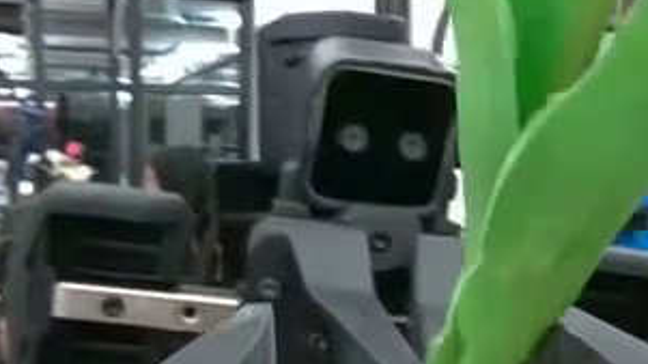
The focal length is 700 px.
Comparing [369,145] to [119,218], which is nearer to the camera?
[119,218]

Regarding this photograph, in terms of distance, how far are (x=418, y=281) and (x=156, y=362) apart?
8.1 centimetres

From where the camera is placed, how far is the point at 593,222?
8.3cm

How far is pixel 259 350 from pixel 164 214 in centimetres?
10.9

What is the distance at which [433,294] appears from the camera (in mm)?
185

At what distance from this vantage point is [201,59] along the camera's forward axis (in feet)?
16.629

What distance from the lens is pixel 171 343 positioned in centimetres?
20.1

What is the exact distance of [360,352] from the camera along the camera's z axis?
15.7cm

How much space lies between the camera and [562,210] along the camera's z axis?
0.274 ft

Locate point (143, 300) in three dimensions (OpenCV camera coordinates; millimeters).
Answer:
(-50, 33, 193)

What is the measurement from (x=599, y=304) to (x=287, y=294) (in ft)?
0.342

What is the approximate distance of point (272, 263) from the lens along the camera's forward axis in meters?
0.190

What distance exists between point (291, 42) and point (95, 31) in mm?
4896

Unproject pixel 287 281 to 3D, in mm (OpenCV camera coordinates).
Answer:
(-10, 26, 185)

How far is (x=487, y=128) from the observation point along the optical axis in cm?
9.3

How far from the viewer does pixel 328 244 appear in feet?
0.625

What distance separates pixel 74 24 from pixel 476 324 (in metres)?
5.088

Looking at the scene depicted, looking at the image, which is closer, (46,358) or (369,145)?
(46,358)

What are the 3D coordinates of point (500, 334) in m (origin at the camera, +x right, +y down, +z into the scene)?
(0.026, 0.023, 0.102)

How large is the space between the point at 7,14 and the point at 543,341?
16.890 feet
